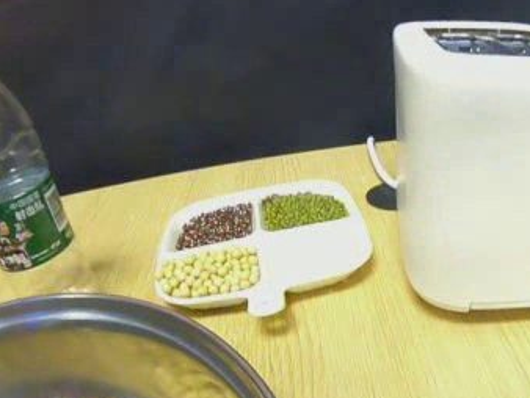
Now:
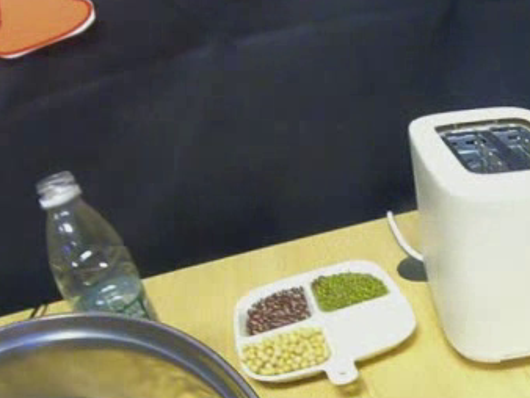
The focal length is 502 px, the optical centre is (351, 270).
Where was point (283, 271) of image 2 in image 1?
[234, 187]
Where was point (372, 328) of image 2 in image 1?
[317, 254]
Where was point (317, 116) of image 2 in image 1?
[303, 31]
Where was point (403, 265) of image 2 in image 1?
[374, 192]
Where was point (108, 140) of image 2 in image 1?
[75, 42]
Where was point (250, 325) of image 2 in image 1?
[181, 240]
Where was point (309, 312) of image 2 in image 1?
[250, 231]
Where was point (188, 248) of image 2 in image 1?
[143, 162]
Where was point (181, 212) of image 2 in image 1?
[143, 125]
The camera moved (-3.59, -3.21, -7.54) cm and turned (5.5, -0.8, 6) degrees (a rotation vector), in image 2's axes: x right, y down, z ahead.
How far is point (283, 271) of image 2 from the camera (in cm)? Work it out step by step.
Same point in image 1: (234, 187)
Lens distortion: too large to triangulate
Depth by eye ≈ 55.8 cm
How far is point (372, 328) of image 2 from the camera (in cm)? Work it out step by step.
Same point in image 1: (317, 254)
Lens distortion: too large to triangulate
Depth by eye ≈ 41.1 cm
